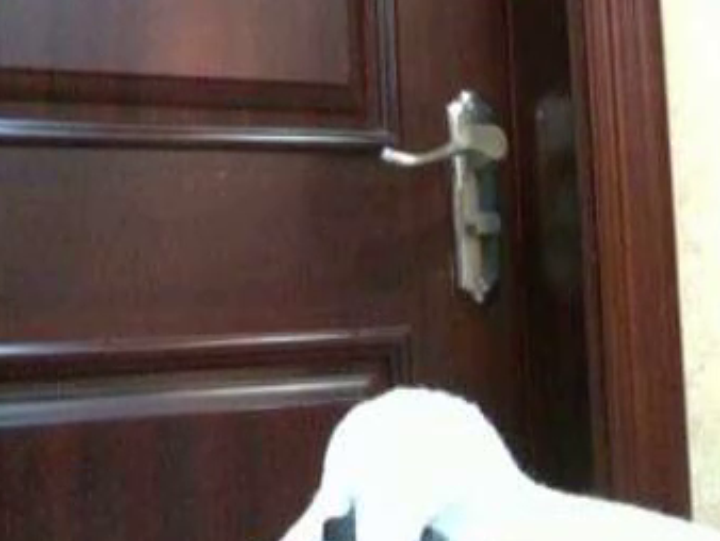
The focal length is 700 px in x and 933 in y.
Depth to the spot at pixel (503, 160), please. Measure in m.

0.678

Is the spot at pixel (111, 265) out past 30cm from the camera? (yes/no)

yes

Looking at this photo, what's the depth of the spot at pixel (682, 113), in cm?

63.3

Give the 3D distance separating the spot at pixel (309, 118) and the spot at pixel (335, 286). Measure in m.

0.118

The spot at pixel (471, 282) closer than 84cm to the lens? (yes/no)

yes

